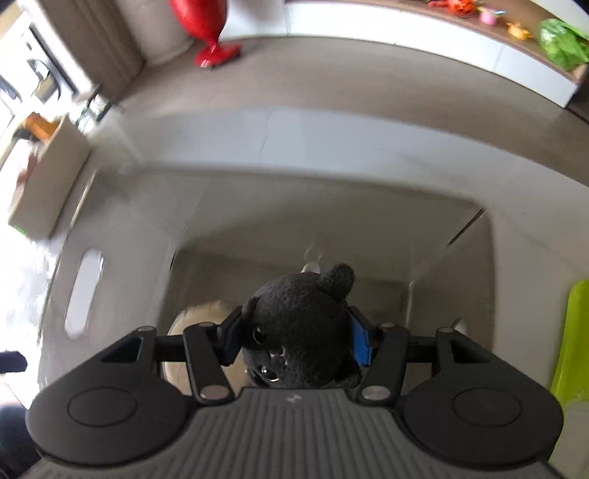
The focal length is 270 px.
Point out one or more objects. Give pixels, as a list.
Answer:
- pale disc [199,313]
- bin [457,221]
- plush [302,324]

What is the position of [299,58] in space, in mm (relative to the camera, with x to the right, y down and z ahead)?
(21, -866, 1029)

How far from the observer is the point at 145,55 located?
1200 millimetres

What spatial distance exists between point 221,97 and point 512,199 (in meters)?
1.092

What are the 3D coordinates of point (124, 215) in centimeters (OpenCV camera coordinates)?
(-19.6, -3.9, 27.2)

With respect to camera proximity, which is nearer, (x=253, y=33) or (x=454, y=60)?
(x=454, y=60)

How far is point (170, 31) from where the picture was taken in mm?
1116

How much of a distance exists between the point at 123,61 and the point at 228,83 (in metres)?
0.831

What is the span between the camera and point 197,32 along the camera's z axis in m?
0.958

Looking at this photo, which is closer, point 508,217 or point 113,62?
point 508,217

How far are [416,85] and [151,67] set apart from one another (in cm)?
151.6

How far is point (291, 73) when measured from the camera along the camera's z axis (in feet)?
3.238

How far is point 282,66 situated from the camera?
3.335 ft

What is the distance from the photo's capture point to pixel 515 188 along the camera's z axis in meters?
0.222

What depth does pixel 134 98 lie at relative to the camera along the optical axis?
112.9cm

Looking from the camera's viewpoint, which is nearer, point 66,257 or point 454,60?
point 66,257

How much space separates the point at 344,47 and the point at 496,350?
136.3 centimetres

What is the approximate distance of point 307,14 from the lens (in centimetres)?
103.2
